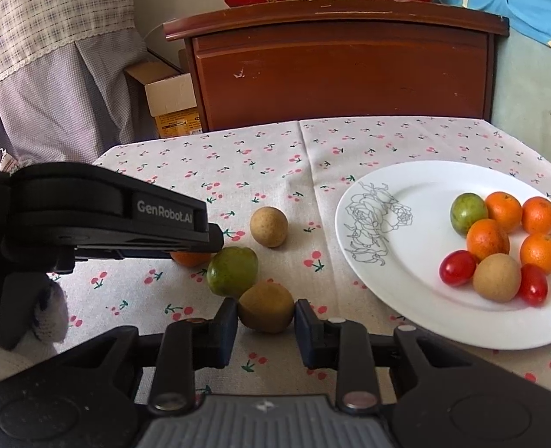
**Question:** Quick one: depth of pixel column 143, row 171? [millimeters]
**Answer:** ~358 mm

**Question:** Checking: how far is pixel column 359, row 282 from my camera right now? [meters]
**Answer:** ~0.185 m

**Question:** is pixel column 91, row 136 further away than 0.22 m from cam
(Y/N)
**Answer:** Y

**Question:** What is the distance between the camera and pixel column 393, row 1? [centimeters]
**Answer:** ~32.3 cm

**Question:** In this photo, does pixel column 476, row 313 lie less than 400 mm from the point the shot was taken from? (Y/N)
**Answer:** Y

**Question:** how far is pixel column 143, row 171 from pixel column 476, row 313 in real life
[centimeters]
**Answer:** ~35.7 cm

